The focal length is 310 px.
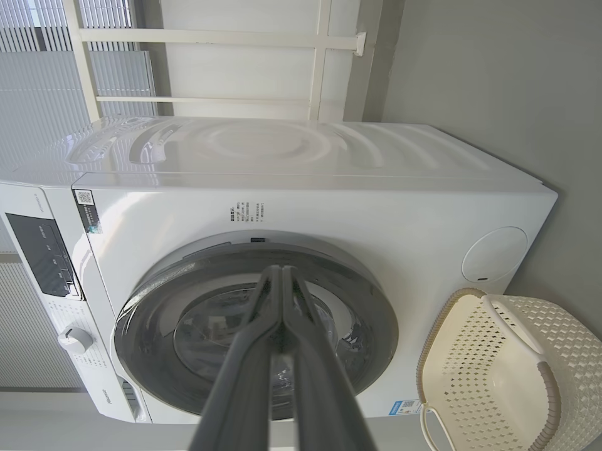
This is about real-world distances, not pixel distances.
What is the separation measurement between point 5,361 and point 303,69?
2.01 metres

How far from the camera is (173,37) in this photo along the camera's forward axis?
2.398 ft

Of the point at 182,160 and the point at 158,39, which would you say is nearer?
the point at 182,160

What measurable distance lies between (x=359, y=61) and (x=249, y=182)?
0.72 metres

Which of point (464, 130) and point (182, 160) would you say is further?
point (464, 130)

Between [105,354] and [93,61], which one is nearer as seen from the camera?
[105,354]

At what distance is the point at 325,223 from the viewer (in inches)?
16.18

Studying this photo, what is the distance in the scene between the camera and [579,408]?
32.5 cm

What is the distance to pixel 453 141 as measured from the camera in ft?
1.92

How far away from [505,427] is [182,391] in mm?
558

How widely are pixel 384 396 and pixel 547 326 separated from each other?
408 millimetres

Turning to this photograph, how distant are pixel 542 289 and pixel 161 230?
0.54 m

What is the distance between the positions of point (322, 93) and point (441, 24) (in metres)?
0.37

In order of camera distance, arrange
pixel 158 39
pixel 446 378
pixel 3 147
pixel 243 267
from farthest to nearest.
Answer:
pixel 3 147 → pixel 158 39 → pixel 446 378 → pixel 243 267

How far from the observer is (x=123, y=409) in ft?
1.82

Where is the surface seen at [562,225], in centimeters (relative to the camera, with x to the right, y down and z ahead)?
(35.8, -0.1, 44.1)

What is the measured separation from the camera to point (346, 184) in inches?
15.88

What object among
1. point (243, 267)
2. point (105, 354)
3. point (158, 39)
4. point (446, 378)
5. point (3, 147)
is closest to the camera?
point (243, 267)

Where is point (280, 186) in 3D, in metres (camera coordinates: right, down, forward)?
(-0.025, -0.049, 0.386)

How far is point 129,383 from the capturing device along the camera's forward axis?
1.743ft

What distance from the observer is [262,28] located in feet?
2.83

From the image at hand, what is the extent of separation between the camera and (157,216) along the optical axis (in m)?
0.38

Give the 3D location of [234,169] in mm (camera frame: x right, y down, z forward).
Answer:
(-91, -78, 416)
